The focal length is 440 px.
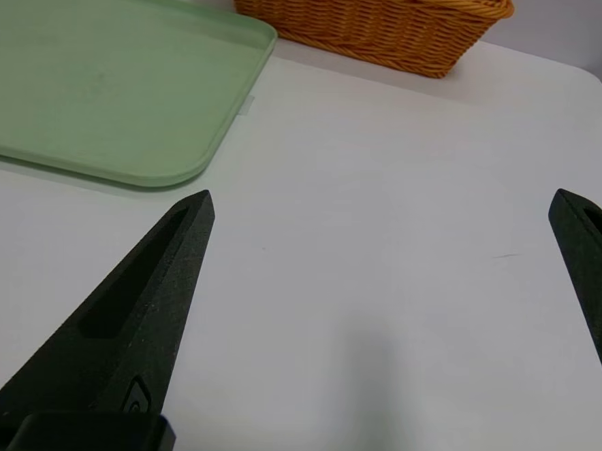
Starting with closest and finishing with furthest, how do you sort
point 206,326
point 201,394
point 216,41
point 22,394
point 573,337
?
point 22,394 < point 201,394 < point 206,326 < point 573,337 < point 216,41

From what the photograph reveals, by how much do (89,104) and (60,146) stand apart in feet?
0.164

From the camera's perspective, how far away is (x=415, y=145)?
0.351 metres

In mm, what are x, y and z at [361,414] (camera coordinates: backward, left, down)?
(-187, -26, 81)

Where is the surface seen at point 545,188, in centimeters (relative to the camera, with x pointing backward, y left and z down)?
(-33.4, -19.4, -2.9)

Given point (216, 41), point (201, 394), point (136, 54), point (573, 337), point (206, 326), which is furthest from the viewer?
point (216, 41)

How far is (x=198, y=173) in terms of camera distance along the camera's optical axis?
0.933ft

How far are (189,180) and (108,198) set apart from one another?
4.6 centimetres

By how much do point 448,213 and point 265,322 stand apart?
0.152m

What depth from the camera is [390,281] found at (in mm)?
243

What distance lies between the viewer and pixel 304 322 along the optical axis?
0.216 meters

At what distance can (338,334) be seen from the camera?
0.214 metres

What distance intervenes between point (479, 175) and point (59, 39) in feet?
1.159

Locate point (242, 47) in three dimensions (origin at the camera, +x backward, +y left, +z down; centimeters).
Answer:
(-41.8, 5.4, -16.6)

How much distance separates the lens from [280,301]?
0.732ft

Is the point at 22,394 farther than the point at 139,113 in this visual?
No

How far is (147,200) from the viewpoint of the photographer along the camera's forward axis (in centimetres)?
26.0

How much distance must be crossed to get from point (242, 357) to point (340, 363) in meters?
0.044

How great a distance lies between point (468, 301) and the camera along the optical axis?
24.1 cm

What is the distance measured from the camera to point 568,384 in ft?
0.689

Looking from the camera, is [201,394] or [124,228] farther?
[124,228]

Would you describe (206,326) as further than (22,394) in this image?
Yes

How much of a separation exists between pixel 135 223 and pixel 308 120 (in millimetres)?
162
